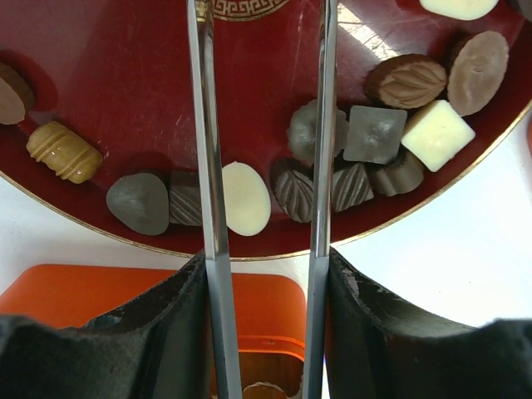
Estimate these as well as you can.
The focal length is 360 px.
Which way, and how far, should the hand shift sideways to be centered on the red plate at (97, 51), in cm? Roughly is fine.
8 centimetres left, approximately.

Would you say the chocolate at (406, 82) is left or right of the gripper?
From what I can see, right.

